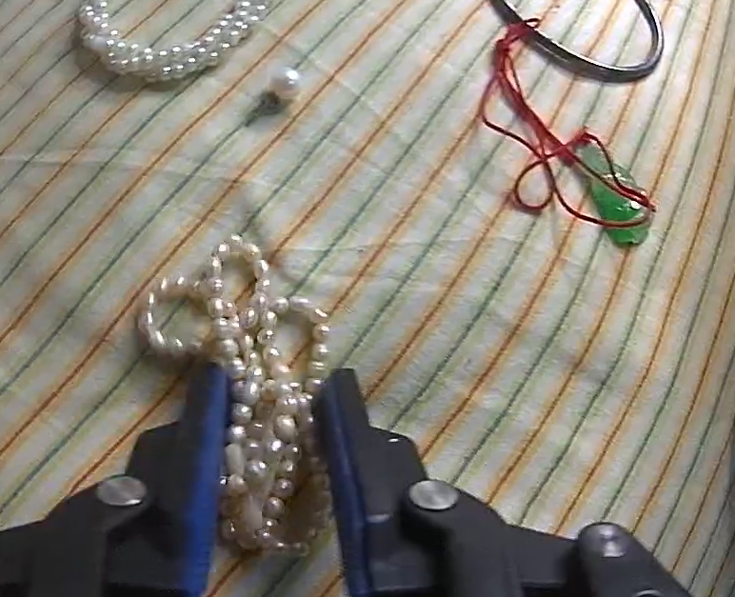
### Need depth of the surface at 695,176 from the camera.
161mm

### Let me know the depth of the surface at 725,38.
186mm

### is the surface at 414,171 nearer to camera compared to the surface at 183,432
no

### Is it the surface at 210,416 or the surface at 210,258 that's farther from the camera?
the surface at 210,258

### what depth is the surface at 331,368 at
128mm

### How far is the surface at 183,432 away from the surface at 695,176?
161mm

